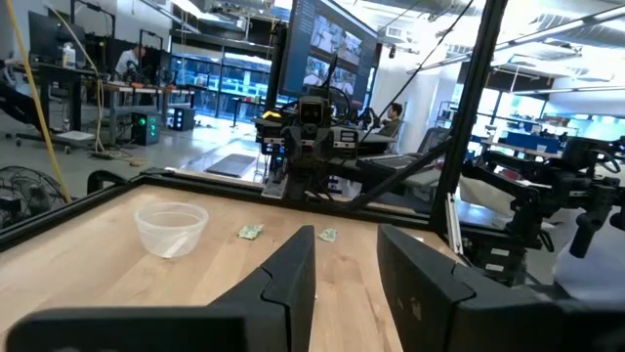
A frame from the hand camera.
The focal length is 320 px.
Seen from the camera, pixel (x=224, y=137) lies at a depth of 16.3 feet.
Seen from the camera, pixel (x=92, y=124) lies at a depth of 12.8 feet.
Seen from the camera, pixel (x=83, y=225) lies at a depth of 1.7 feet.
Seen from the camera, pixel (x=244, y=123) lies at a depth of 16.3 feet.
Seen from the camera, pixel (x=137, y=79) lies at a depth of 14.3 feet.
Seen from the camera, pixel (x=408, y=107) lies at a depth of 15.4 feet.
The distance separating pixel (x=137, y=79) and pixel (x=224, y=137) is roughly 4.6 feet.
In this image, the depth of pixel (x=280, y=194) is roughly 2.6 feet.
